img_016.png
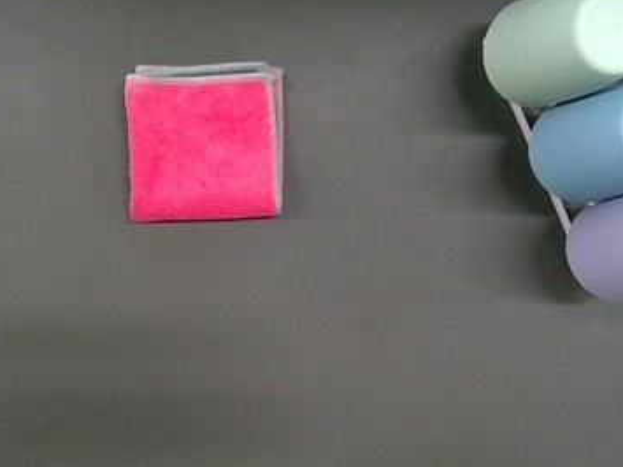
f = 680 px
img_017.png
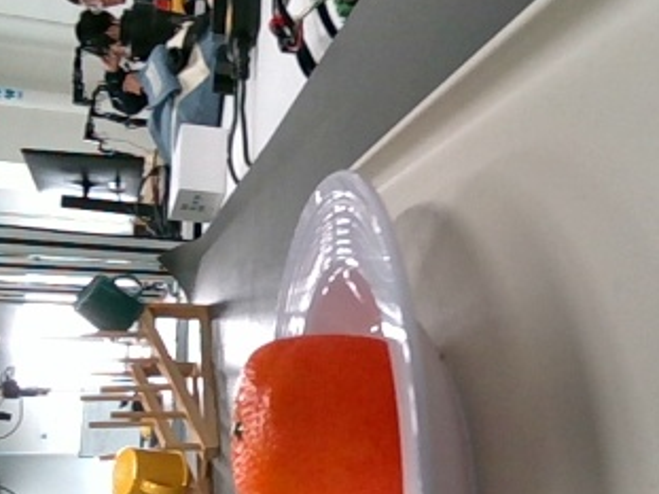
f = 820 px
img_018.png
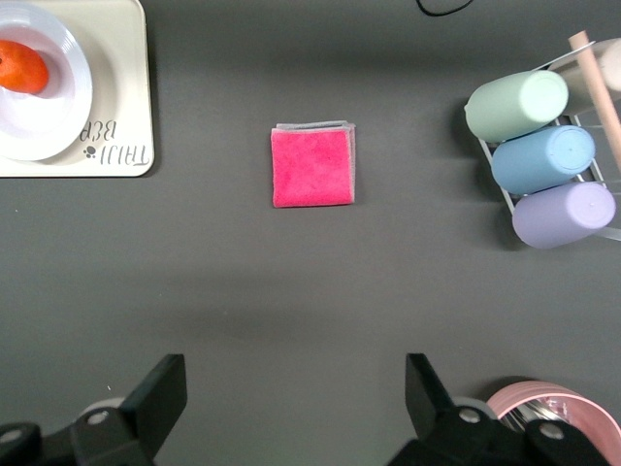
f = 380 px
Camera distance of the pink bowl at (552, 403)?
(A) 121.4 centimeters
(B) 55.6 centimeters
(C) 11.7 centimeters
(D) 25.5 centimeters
B
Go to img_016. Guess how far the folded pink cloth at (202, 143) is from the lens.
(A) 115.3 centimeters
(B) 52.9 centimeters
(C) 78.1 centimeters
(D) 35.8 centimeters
B
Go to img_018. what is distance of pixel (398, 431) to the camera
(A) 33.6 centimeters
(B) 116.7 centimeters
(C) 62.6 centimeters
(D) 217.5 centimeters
C
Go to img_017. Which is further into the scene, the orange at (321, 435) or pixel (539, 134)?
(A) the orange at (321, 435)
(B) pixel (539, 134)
A
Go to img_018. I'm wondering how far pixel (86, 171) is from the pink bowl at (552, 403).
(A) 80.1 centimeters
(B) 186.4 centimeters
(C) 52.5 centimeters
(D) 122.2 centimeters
A
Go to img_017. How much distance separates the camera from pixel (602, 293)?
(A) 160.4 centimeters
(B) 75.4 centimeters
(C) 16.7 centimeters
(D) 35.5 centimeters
C
